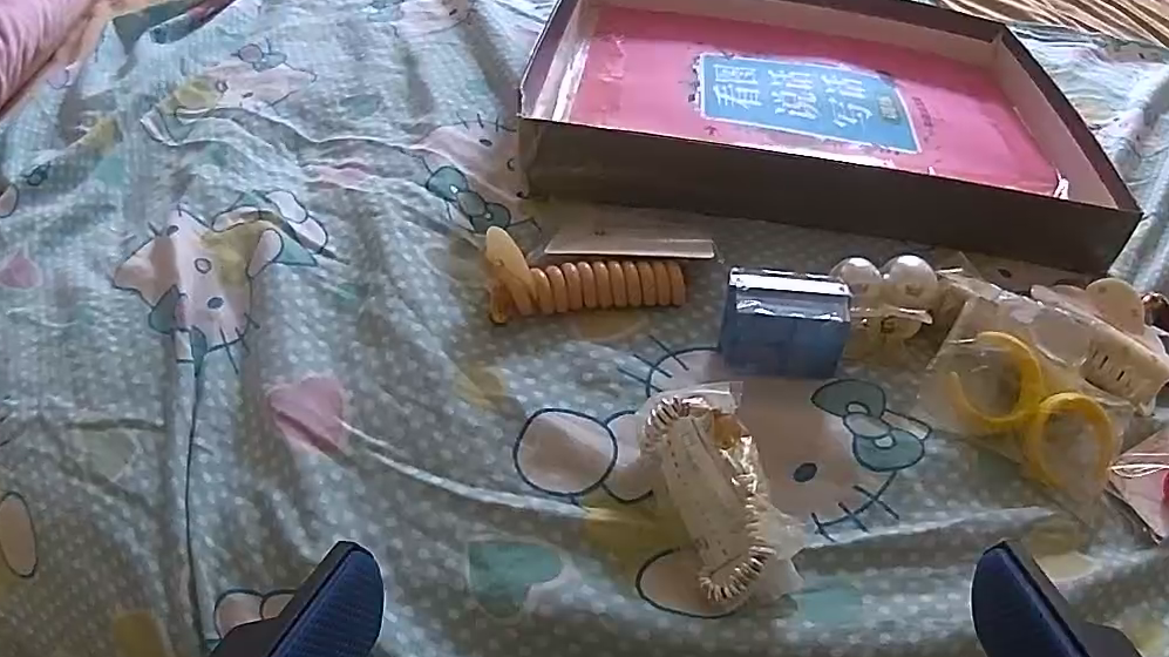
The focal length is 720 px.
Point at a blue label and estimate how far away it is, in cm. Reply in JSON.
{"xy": [801, 96], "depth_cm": 38.3}
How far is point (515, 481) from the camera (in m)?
0.220
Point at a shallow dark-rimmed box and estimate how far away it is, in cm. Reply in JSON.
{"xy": [677, 86], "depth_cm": 37.8}
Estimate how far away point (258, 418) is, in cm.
22.0
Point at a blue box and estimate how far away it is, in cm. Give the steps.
Position in the image: (788, 324)
Endpoints: (722, 320), (849, 330)
Size in the image = √((849 − 722)² + (330 − 320)²) = 127 px
Actual size ≈ 4.3 cm
Distance from the camera = focal length × actual size / size in the image = 720 × 4.3 / 127 = 24.4 cm
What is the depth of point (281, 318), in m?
0.245
